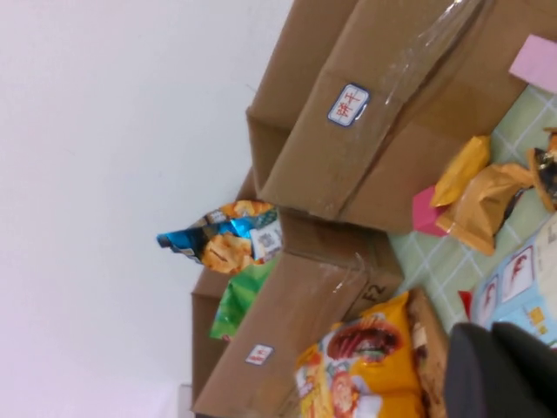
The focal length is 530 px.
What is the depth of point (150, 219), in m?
0.781
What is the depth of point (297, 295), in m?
0.581
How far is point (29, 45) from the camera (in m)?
0.612
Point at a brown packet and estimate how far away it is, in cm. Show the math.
Position in the image: (474, 218)
Endpoints: (462, 242), (507, 164)
Size in the image = √((507 − 462)² + (242 − 164)²) = 90 px
True size ≈ 8.0 cm
Depth = focal length × true size / size in the image = 530 × 8.0 / 90 = 47.1 cm
